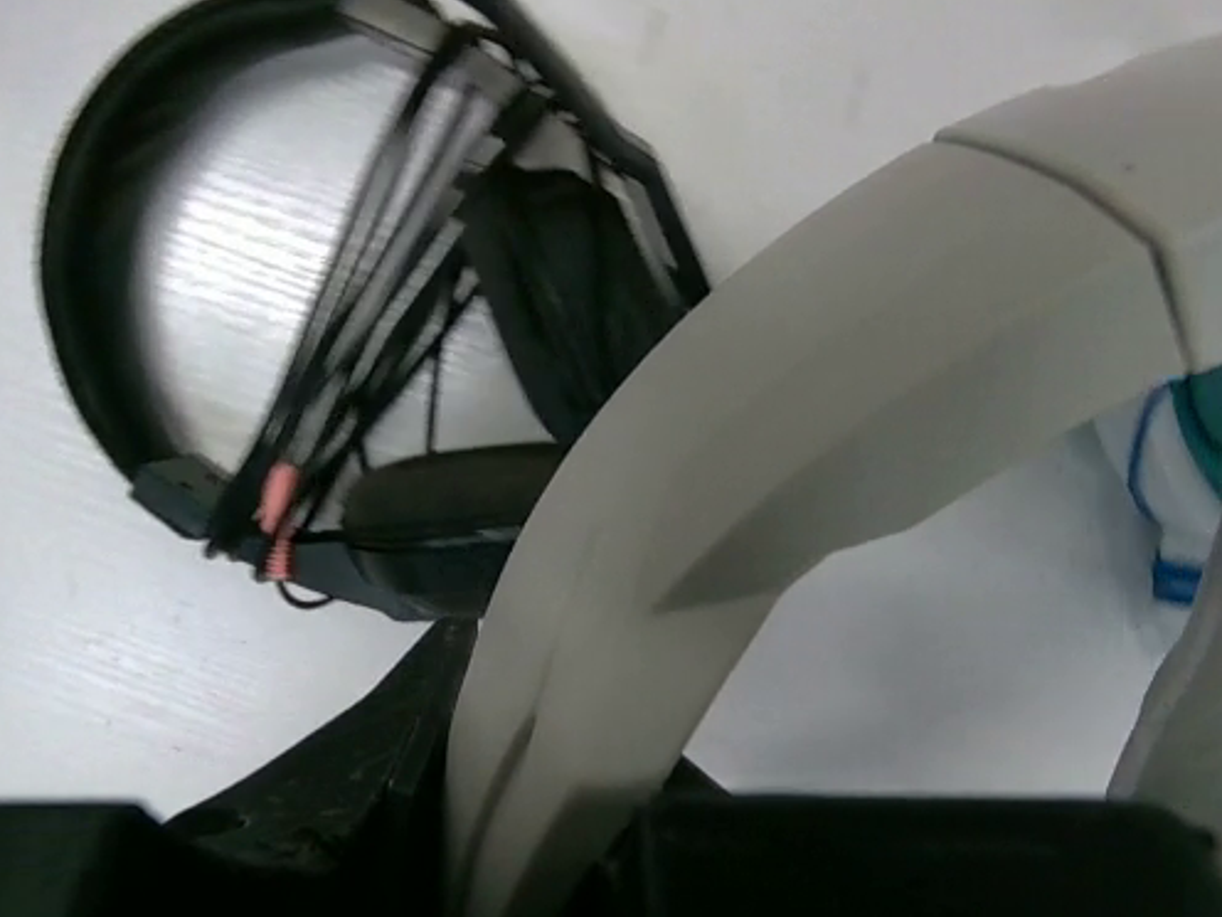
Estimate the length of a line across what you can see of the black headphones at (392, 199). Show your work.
Real span ~ 16.3 cm
Edge pixels: (168, 521), (524, 13)
Span in the image = sqrt((524 - 168)**2 + (521 - 13)**2) = 620 px
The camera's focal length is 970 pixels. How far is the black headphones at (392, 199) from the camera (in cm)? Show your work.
Depth = focal length * real span / span in the image = 970 * 16.3 / 620 = 25.5 cm
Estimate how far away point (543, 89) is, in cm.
23.6
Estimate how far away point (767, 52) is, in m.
0.29
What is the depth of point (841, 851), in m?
0.04
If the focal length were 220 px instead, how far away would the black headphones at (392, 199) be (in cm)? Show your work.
Depth = focal length * real span / span in the image = 220 * 16.3 / 620 = 5.8 cm
